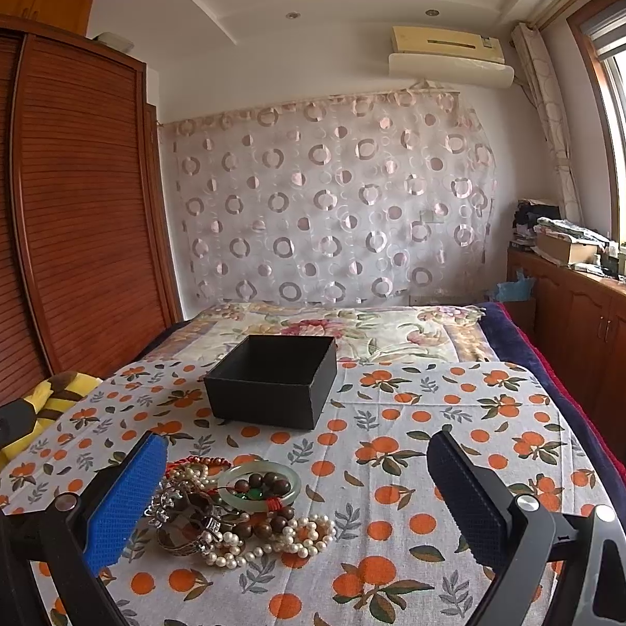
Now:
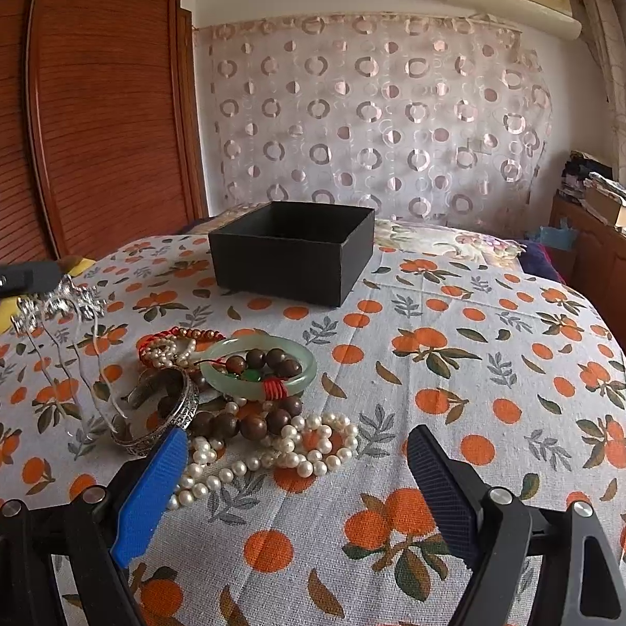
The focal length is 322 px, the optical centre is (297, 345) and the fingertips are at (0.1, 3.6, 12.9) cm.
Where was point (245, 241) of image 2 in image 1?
[233, 385]
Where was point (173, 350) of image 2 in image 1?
[192, 475]
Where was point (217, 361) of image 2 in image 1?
[228, 486]
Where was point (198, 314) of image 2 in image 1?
[203, 443]
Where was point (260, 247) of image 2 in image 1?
[245, 389]
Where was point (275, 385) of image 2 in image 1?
[274, 501]
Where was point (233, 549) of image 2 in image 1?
[262, 608]
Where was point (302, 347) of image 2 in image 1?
[289, 468]
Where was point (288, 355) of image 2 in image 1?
[279, 476]
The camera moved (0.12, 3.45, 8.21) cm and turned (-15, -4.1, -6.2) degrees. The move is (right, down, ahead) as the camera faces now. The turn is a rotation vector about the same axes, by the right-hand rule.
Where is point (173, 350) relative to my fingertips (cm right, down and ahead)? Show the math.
Match in image 1: (192, 475)
Lens distortion: too large to triangulate
Estimated depth ≈ 19.9 cm
Right of the camera ≈ -8.1 cm
Down from the camera ≈ 0.3 cm
From the fingertips = (right, down, depth) − fingertips = (-8.1, 0.3, 19.9) − (0.1, 3.6, 12.9) = (-8.2, -3.3, 7.0) cm
Between the fingers? no
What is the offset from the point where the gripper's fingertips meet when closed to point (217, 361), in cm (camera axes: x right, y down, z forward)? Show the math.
Match in image 1: (228, 486)
Lens distortion: too large to triangulate
Estimated depth ≈ 19.3 cm
Right of the camera = (x − centre x) × depth ÷ focal length = (217 − 297) × 19.3 ÷ 322 = -4.8 cm
Down from the camera = (y − centre y) × depth ÷ focal length = (361 − 345) × 19.3 ÷ 322 = 1.0 cm
From the fingertips = (right, down, depth) − fingertips = (-4.8, 1.0, 19.3) − (0.1, 3.6, 12.9) = (-4.9, -2.6, 6.4) cm
Between the fingers? no
